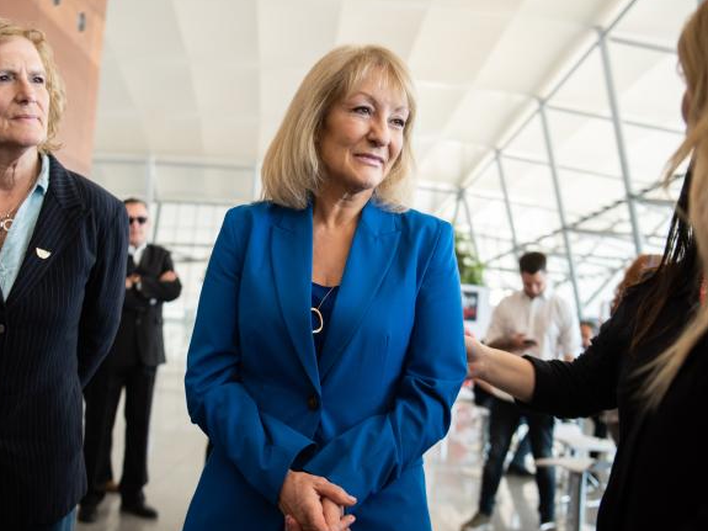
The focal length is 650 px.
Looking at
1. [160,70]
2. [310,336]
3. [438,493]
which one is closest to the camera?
[310,336]

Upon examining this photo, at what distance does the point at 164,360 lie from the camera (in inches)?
185

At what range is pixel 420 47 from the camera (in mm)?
11257

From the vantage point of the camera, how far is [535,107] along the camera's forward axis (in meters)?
13.3

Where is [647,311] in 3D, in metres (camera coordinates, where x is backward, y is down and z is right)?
(-1.19, 0.08, 0.54)

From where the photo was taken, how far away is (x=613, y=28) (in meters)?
9.74

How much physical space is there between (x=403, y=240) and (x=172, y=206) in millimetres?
17797

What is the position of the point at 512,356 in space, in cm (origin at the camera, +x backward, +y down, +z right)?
(-150, 21, 37)

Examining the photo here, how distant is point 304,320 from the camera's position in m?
1.33

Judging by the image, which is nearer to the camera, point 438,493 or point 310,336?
point 310,336

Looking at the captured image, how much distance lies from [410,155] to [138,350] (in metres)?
3.25

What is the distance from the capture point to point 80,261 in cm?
161

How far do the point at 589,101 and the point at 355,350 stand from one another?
40.3 feet

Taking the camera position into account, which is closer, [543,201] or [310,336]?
[310,336]

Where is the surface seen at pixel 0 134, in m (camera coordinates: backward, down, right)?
(-1.60, -0.32, -0.87)

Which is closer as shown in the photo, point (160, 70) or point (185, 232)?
point (160, 70)

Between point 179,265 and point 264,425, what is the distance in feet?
57.3

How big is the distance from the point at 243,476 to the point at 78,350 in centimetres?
83

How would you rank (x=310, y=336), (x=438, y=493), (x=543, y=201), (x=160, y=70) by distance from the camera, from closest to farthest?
1. (x=310, y=336)
2. (x=438, y=493)
3. (x=160, y=70)
4. (x=543, y=201)

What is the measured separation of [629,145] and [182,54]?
8.46 metres

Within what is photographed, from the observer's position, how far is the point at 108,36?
38.8 feet

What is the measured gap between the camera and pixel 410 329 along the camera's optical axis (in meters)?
1.39

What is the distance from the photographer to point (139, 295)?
4.44 metres
